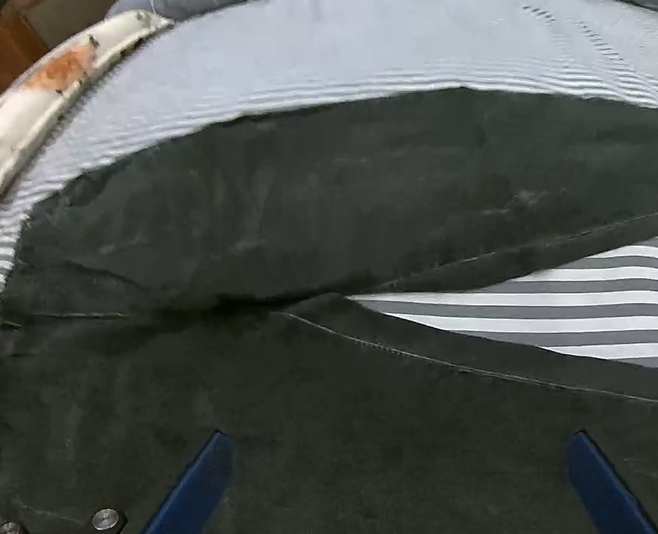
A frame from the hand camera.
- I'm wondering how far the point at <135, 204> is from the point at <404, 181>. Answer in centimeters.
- The distance is about 22.8 cm.
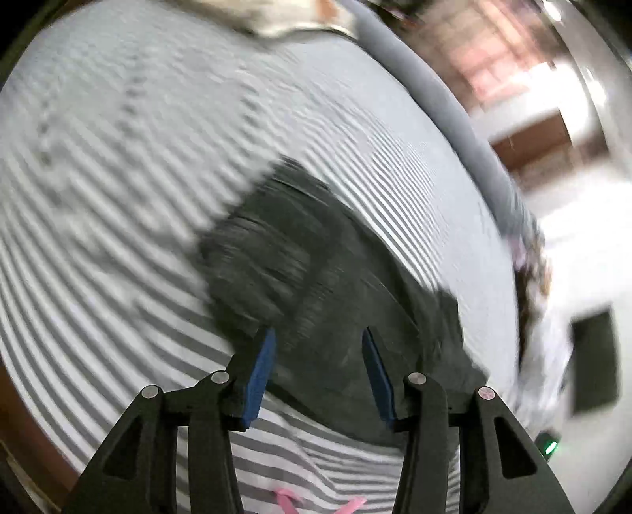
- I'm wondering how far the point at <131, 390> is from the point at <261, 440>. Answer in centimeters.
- The distance is about 9.0 cm.
